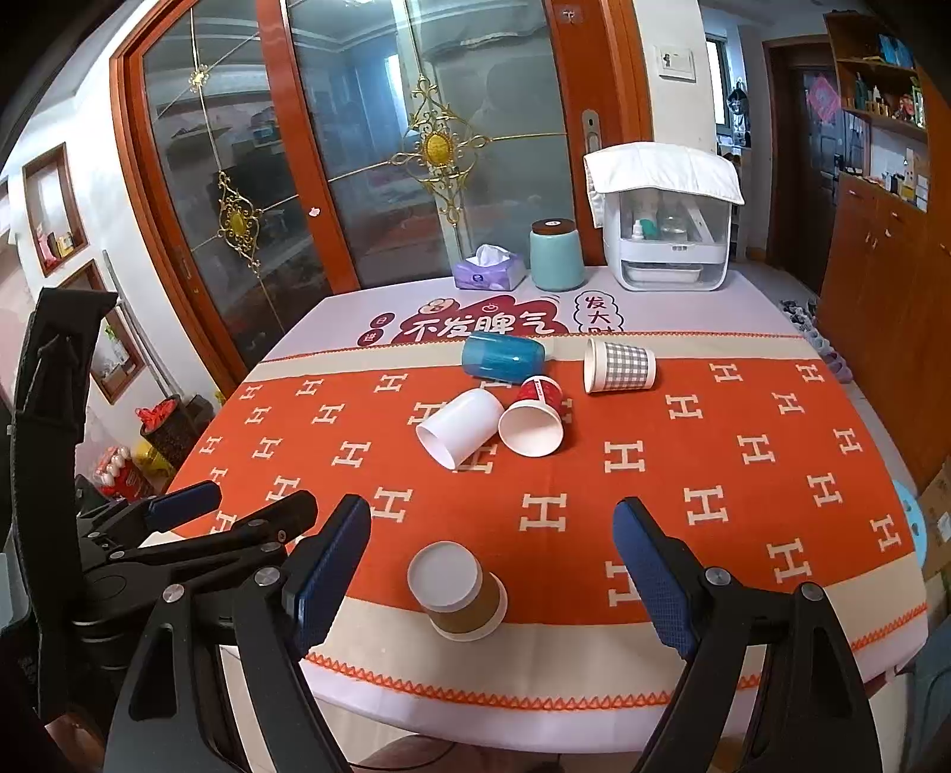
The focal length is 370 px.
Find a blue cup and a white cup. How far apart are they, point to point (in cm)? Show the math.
Blue cup: at (490, 355), depth ≈ 51.2 cm
White cup: at (453, 433), depth ≈ 41.0 cm
Gap in the image plane ≈ 11.0 cm
Depth gap = 51.2 - 41.0 = 10.2 cm
Total distance = √(gap in the image plane² + depth gap²) = √(11.0² + 10.2²) = 15.0 cm
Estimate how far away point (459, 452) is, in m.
0.41
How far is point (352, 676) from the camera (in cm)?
25.9
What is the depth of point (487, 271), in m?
0.77
